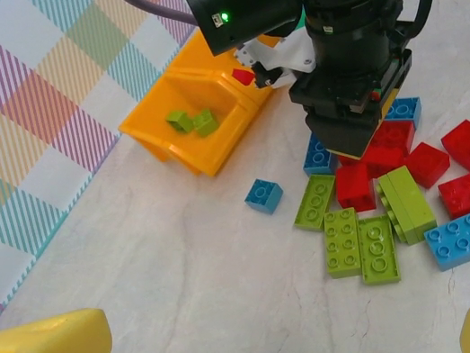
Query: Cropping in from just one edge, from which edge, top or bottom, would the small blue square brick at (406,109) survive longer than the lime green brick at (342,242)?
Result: bottom
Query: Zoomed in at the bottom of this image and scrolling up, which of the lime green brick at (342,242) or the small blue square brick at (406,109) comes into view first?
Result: the lime green brick
